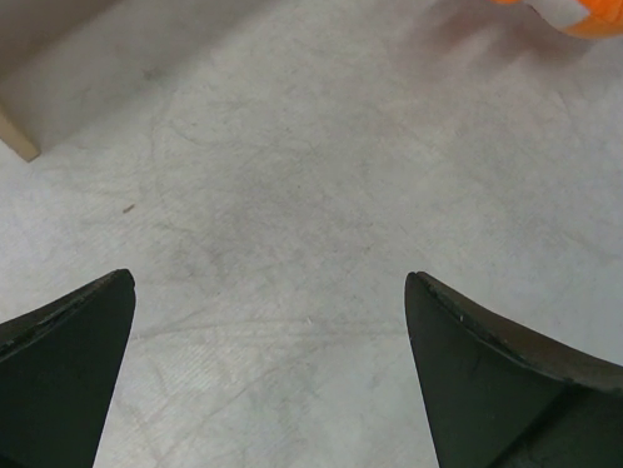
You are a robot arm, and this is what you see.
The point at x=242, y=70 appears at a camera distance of 43 cm.
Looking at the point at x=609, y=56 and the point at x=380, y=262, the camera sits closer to the point at x=380, y=262.
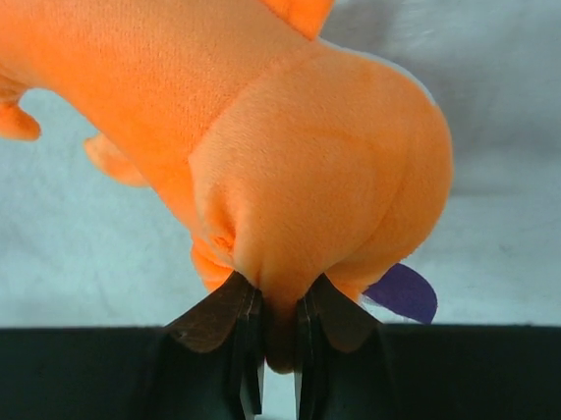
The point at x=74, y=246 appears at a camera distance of 35 cm.
